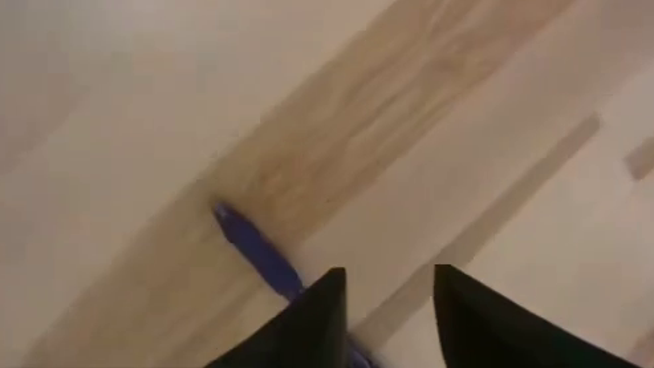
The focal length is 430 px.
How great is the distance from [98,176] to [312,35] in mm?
91

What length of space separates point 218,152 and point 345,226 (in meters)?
0.057

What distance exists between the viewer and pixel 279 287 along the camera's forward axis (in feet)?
0.548

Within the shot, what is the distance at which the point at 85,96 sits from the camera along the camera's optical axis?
0.152 m

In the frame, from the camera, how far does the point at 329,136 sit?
0.548ft

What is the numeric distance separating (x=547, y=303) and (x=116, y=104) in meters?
0.201

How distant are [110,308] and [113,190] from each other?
46 mm

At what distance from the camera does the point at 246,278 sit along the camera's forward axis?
0.559 feet

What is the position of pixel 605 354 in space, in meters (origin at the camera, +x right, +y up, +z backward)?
(0.041, -0.025, -0.059)

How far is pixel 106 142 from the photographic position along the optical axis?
0.509 feet

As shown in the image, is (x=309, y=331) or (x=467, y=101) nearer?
(x=309, y=331)

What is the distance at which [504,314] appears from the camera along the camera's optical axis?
0.242 ft

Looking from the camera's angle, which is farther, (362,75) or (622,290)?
(622,290)

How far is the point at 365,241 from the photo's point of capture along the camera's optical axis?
176 mm

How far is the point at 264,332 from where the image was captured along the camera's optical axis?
0.227ft

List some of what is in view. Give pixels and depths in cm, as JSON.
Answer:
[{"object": "purple pen", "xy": [263, 255], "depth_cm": 16.4}]

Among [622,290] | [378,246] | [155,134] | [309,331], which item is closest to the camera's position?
[309,331]

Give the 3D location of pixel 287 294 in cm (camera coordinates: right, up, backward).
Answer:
(-1.6, -4.4, -17.0)
